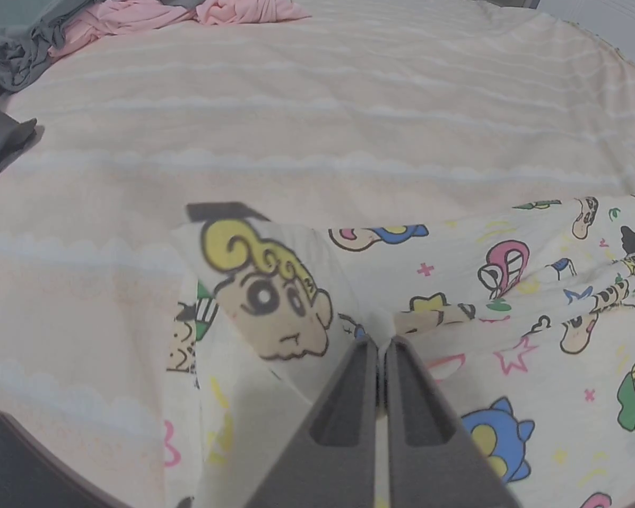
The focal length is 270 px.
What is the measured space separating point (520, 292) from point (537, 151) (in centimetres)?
18.4

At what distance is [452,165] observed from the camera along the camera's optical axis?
188 millimetres

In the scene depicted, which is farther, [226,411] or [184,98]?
[184,98]

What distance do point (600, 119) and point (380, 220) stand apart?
44.1 cm

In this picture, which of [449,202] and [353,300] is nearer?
[353,300]

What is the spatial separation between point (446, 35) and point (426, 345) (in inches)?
22.26

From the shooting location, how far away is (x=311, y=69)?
10.11 inches

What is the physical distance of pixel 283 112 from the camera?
0.213 meters

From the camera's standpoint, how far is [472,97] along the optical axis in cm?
24.9

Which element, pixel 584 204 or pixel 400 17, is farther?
pixel 400 17

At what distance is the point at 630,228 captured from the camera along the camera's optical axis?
154 mm

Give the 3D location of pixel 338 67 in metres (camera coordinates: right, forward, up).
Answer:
(0.016, 0.263, 0.207)

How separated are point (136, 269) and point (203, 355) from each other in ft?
0.199

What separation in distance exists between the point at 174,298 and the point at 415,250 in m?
0.125

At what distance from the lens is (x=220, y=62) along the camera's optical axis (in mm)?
263

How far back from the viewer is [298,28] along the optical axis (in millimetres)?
333

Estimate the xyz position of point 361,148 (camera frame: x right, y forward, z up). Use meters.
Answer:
(0.031, 0.192, 0.078)

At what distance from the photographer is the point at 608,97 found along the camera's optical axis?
0.274 meters

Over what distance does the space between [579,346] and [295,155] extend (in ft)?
0.708

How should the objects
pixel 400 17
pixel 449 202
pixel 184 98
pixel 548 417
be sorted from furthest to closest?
pixel 400 17 > pixel 184 98 > pixel 449 202 > pixel 548 417

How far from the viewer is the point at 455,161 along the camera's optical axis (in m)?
0.191

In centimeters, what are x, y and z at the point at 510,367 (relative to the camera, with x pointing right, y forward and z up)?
(8.6, 10.8, -5.8)

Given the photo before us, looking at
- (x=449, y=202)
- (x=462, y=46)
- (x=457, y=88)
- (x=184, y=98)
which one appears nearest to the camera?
(x=449, y=202)
